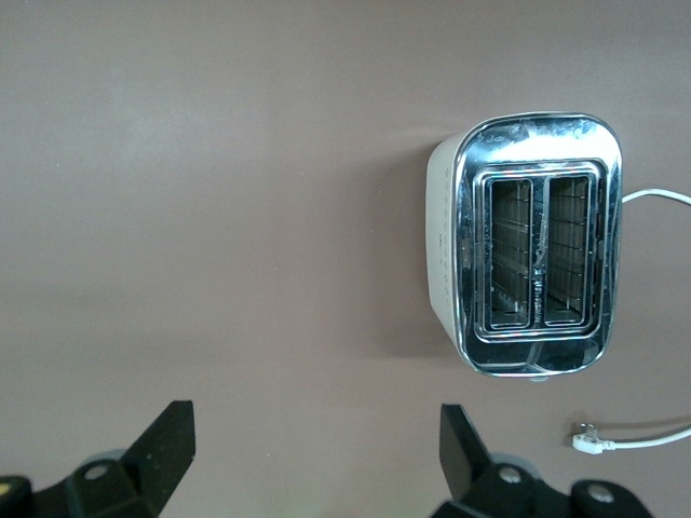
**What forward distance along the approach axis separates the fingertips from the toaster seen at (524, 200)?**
241 millimetres

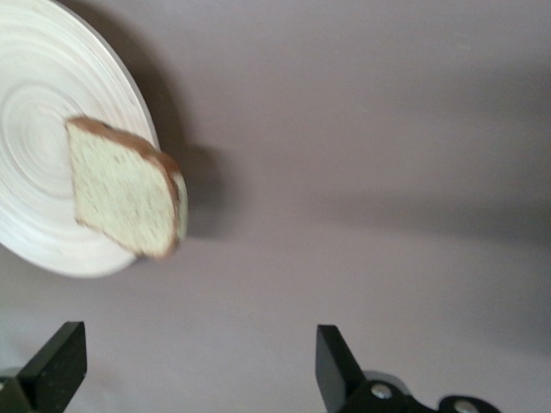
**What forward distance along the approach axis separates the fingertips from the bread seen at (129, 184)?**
181 millimetres

